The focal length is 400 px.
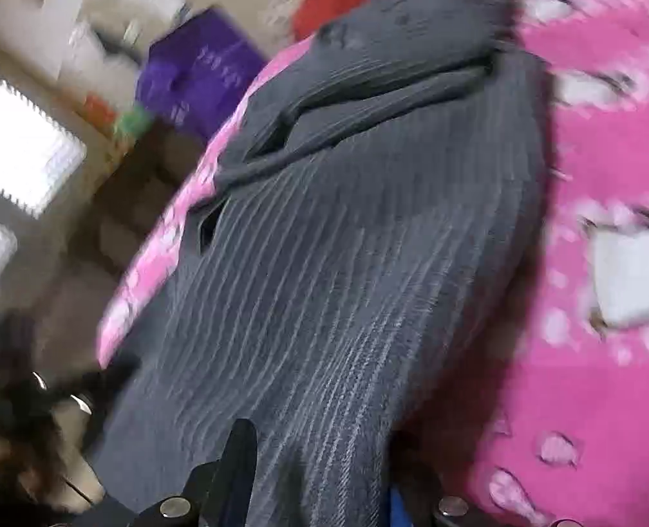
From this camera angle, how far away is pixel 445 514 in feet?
0.22

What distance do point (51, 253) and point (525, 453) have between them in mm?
2903

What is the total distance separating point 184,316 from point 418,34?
288 millimetres

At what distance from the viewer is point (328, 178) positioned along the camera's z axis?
202 mm

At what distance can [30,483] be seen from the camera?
257 millimetres

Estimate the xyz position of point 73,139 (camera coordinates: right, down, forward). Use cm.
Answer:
(-177.2, -98.1, 238.2)

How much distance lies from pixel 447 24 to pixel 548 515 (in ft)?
1.15

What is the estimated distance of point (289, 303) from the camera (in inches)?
6.49

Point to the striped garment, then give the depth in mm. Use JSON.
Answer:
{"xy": [331, 274], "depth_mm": 165}

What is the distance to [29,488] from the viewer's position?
255 millimetres

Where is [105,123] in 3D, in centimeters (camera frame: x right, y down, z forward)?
(-156.4, -109.5, 249.8)

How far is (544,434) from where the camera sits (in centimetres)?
9.6

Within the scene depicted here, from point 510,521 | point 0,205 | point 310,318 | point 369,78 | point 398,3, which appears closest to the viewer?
point 510,521

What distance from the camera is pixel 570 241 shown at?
0.13m

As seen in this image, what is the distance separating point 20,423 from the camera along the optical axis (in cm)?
24.7

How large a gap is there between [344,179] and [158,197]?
2.79 m

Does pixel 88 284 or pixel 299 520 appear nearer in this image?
pixel 299 520

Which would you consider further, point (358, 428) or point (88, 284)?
point (88, 284)
